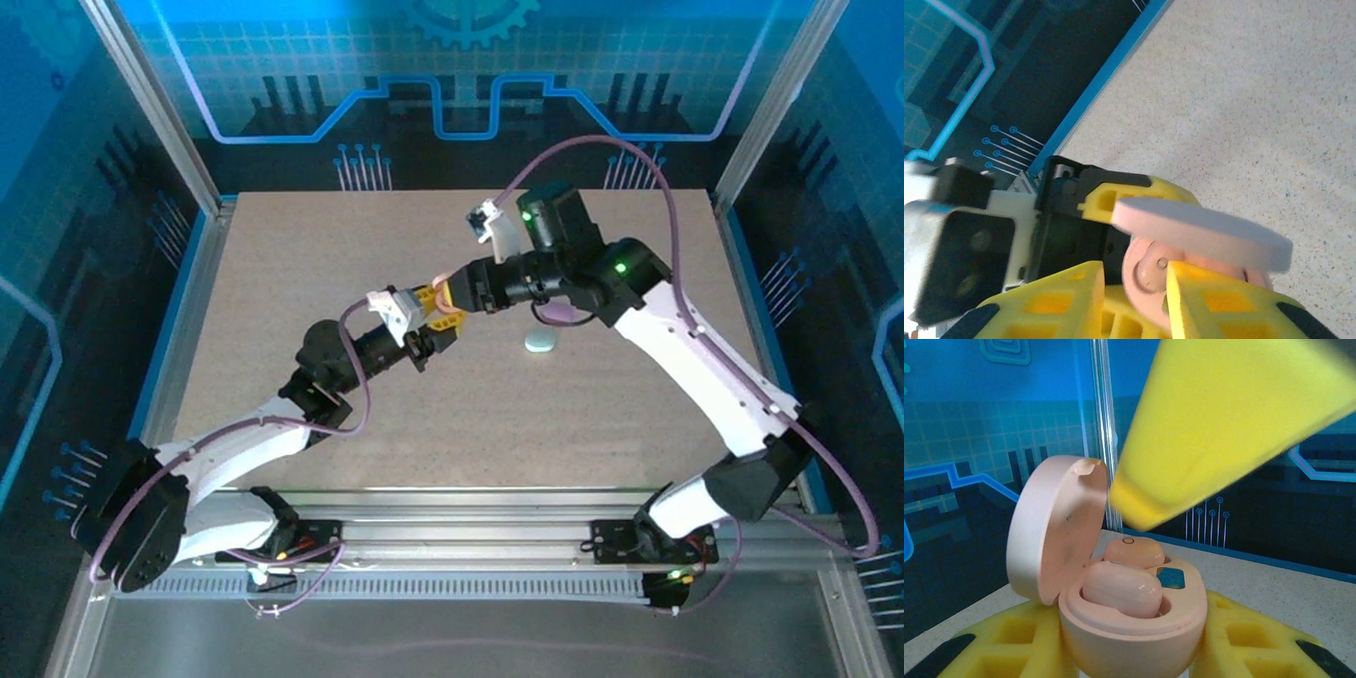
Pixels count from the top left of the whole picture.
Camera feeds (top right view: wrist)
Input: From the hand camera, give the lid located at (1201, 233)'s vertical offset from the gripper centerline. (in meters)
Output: up 0.019 m
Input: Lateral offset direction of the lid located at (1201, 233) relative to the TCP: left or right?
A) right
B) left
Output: A
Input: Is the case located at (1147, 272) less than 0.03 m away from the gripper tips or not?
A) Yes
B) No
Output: A
